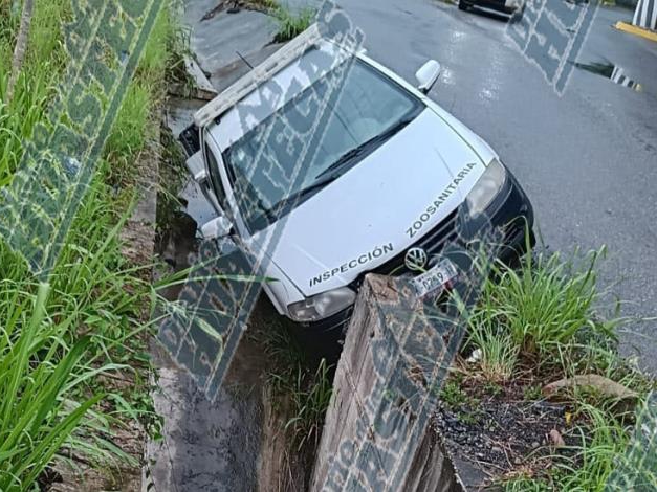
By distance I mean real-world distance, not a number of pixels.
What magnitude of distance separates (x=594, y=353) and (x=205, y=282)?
266 cm

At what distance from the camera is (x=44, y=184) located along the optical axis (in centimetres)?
308

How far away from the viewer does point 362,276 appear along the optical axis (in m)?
3.98

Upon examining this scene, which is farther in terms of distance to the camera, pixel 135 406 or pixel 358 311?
pixel 358 311

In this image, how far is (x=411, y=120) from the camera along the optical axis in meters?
4.76

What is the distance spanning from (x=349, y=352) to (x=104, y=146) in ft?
6.26

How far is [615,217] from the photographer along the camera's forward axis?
6.25 metres

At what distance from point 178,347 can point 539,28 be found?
1052cm

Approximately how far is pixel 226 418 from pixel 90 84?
236 cm

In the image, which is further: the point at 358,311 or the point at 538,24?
the point at 538,24

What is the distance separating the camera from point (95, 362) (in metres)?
2.59

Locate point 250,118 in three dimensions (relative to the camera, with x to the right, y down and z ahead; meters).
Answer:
(-0.54, -0.89, 4.92)

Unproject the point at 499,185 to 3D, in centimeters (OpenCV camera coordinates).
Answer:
(105, -37, 438)

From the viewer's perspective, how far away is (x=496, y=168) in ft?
14.8

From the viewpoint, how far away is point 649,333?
453 centimetres

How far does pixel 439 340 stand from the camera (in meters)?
2.77

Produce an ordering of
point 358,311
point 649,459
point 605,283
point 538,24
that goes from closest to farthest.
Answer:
point 649,459
point 358,311
point 605,283
point 538,24

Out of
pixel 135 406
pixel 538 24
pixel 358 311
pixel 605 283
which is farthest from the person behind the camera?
pixel 538 24

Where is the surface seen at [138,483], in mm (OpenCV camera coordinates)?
(-629, 788, 2320)

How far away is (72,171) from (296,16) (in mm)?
7165

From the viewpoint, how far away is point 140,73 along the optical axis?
5973mm

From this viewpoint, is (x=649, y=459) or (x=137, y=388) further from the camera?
(x=137, y=388)

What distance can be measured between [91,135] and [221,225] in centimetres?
99
